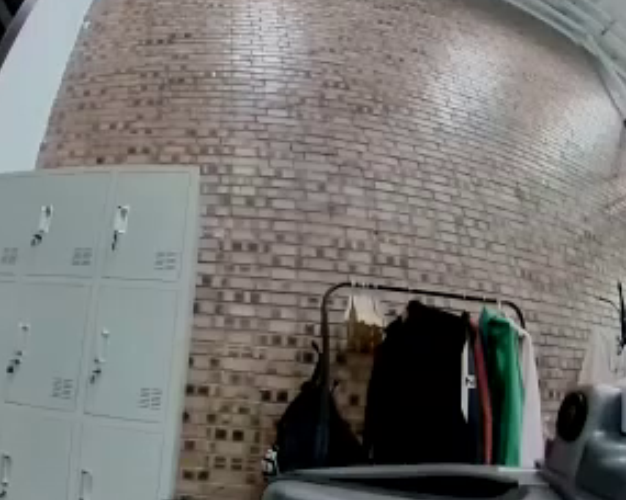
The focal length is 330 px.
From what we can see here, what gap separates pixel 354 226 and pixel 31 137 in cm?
173.4

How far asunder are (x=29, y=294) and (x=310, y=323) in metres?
1.145

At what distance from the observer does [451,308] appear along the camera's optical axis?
68.38 inches

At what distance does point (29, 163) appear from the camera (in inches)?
52.90

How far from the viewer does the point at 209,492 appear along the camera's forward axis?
3.459 ft

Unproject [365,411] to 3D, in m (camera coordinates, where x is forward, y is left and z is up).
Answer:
(1.401, -0.266, -0.676)

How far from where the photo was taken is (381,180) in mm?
1953

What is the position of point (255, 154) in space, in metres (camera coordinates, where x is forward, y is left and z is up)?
(1.782, 0.273, 0.502)

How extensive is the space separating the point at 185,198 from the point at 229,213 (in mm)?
486

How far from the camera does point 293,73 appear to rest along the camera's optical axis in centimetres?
214.2

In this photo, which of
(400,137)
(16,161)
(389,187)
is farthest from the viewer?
(400,137)

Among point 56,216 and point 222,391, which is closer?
point 56,216

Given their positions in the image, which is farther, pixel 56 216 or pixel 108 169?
pixel 108 169

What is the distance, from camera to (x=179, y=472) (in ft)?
3.431

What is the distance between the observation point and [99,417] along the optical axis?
725 mm

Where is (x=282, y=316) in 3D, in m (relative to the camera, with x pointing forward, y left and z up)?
(1.460, 0.125, -0.287)

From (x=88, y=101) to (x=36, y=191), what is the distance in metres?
1.018

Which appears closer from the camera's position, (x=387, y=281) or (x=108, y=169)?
(x=108, y=169)

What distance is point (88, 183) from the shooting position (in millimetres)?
1030

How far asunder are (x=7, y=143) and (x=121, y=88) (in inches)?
32.03

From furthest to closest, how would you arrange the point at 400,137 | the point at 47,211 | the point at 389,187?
the point at 400,137, the point at 389,187, the point at 47,211

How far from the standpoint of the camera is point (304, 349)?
4.700ft

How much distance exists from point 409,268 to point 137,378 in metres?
1.401
